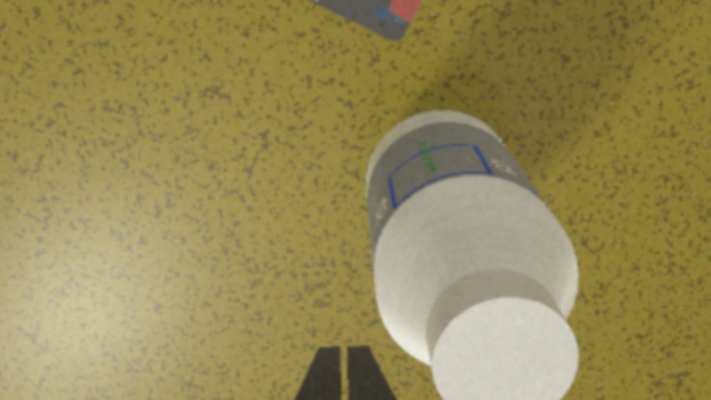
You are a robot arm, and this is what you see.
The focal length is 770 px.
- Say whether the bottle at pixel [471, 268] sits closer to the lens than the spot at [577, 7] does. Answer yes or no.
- Yes.
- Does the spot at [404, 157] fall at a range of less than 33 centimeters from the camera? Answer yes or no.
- Yes.
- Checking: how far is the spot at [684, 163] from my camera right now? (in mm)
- Around 262 millimeters.
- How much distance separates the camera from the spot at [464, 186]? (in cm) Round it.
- 18 centimeters.
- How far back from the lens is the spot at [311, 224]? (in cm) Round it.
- It's 27 centimeters away.
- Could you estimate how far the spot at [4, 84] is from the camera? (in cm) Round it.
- Somewhere near 25 centimeters.
